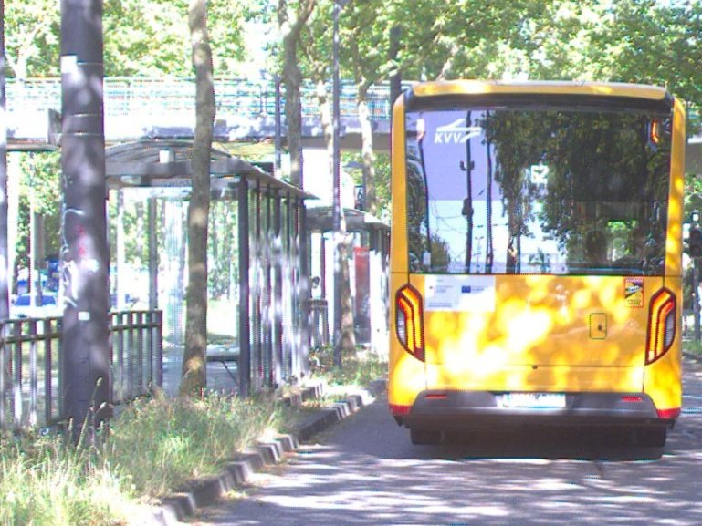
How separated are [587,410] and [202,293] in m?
7.01

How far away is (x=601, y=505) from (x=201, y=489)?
277 centimetres

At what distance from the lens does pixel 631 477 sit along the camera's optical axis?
939 inches

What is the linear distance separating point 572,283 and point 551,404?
3.43 ft

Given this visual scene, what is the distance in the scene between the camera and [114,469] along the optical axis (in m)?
19.3

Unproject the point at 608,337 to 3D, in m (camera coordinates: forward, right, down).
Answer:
(26.07, 2.15, 0.62)

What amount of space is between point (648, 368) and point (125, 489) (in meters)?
8.88

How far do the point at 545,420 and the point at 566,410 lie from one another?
4.03ft

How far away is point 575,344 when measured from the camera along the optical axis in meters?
26.1

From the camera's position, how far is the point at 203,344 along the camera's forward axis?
3234 centimetres

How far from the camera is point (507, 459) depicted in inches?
1009

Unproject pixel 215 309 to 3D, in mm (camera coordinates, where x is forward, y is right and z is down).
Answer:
(29905, -1281, 445)

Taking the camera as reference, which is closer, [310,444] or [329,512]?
[329,512]

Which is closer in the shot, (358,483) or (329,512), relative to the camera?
(329,512)

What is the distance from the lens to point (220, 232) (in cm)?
3001

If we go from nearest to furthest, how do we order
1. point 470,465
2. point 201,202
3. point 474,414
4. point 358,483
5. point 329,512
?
point 329,512 < point 358,483 < point 470,465 < point 474,414 < point 201,202

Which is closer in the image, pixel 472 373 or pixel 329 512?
pixel 329 512

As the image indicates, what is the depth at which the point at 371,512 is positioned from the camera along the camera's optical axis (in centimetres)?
2009

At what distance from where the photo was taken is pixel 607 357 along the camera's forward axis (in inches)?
1027

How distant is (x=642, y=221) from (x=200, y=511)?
13.8 meters

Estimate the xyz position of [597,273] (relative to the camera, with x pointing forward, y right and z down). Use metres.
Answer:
(26.10, 2.06, 0.08)

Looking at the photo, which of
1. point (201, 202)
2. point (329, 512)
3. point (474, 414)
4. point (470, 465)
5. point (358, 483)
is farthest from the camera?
point (201, 202)

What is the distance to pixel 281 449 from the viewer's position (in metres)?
24.8
